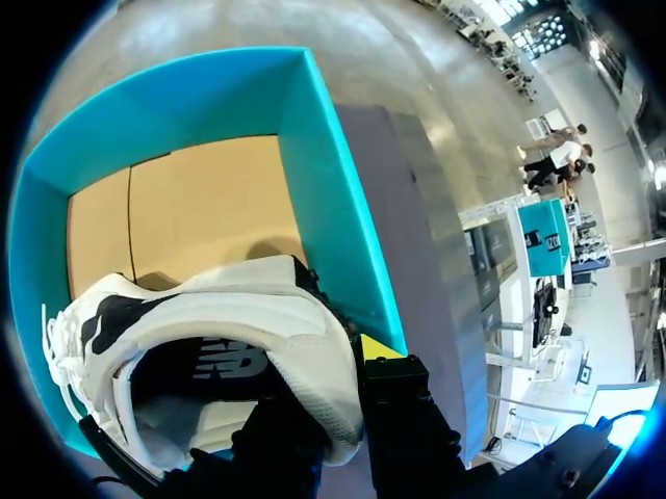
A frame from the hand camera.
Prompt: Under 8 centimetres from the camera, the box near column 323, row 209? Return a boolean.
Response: false

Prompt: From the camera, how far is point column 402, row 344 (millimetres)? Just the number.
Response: 130

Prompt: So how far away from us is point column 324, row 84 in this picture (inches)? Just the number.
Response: 5.2

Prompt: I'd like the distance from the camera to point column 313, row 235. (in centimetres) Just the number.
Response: 20.7

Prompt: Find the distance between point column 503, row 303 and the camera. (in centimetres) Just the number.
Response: 168.1

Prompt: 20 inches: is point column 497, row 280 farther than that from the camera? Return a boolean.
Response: true

